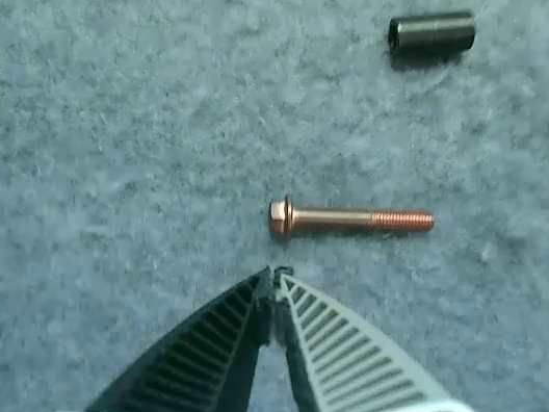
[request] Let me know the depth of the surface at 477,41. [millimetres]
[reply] 216 mm
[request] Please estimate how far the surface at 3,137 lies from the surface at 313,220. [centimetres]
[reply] 14.4 cm
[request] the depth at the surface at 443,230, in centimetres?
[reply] 21.6 cm
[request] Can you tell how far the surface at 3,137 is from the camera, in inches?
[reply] 8.5 in
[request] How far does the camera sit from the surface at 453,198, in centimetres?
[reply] 21.5 cm
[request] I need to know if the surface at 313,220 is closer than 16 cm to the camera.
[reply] nope
